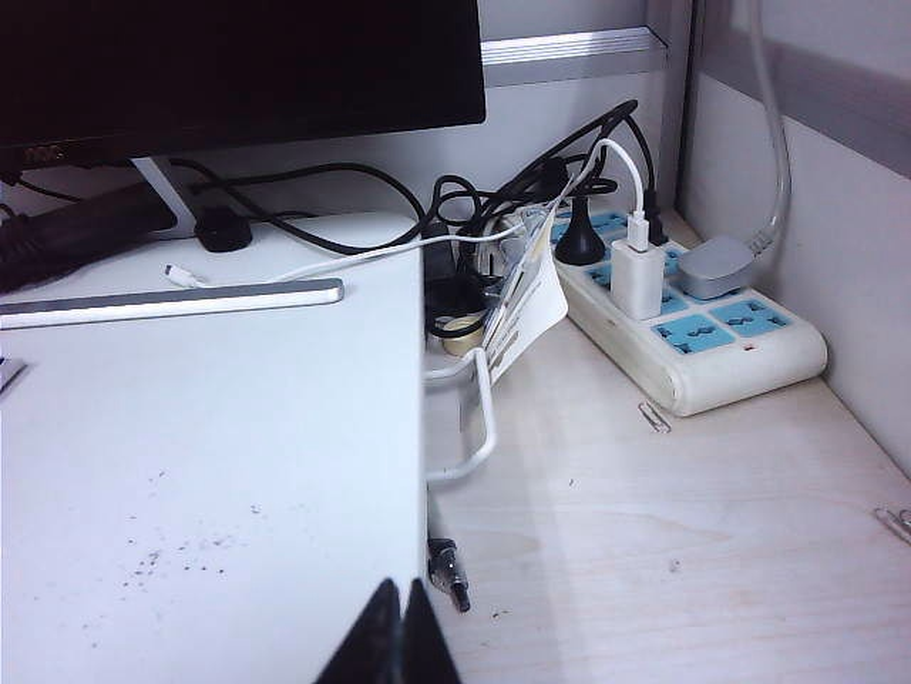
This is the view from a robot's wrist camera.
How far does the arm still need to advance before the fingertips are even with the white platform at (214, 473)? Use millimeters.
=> 137 millimeters
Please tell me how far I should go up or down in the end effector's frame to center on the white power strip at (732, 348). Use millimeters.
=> 112 millimeters down
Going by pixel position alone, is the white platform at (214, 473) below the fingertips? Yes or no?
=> no
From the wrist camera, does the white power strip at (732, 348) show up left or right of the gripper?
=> right
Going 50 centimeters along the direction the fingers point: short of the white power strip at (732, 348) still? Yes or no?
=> no
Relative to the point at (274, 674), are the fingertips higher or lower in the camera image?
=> higher
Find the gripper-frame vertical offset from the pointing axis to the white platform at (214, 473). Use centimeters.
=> 10.7 centimeters down
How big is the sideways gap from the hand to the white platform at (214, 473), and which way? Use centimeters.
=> 9.7 centimeters left
